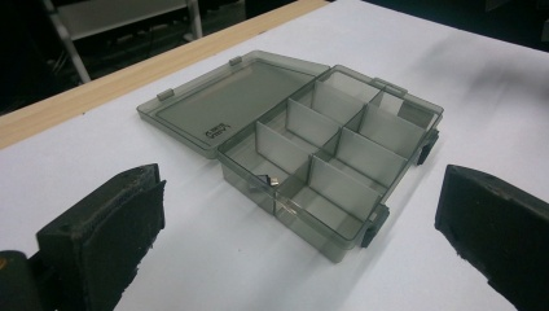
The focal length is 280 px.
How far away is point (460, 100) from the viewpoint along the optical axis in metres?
0.378

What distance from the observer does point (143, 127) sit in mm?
312

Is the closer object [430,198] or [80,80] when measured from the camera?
[430,198]

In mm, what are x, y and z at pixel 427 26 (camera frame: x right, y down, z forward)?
(301, -254, 548)

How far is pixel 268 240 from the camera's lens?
22.7 centimetres

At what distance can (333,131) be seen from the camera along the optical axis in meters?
0.273

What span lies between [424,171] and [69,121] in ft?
1.285

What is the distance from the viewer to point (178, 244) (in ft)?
0.728

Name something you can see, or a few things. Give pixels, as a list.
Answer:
- box [304, 149]

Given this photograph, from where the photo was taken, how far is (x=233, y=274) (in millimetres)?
208

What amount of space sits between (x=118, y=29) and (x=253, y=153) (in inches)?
77.98

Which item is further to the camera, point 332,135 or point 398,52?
point 398,52

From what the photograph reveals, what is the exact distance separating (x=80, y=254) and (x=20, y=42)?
55.40 inches

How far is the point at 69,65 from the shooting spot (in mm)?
1489

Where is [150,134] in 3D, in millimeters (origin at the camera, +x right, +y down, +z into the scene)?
(-135, -23, 305)

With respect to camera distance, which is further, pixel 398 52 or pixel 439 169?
pixel 398 52

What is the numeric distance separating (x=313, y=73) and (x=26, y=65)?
1272 mm

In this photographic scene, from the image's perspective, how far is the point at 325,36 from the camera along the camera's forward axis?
1.628ft
